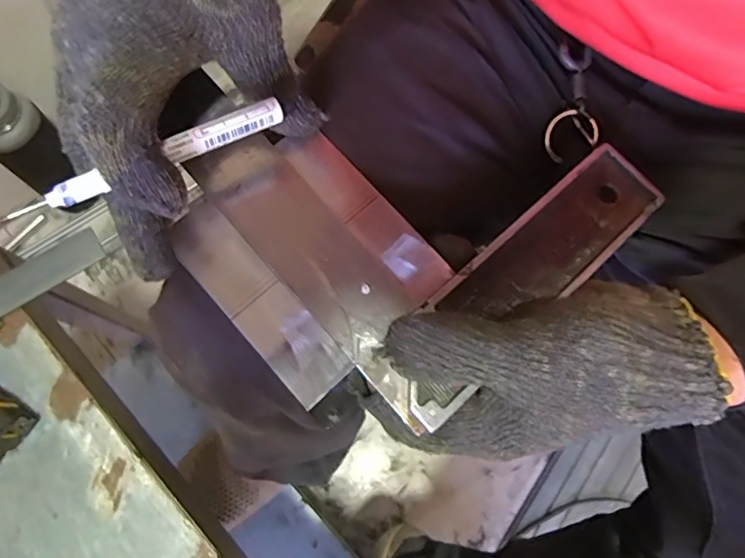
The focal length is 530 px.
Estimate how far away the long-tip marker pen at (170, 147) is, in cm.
22.2
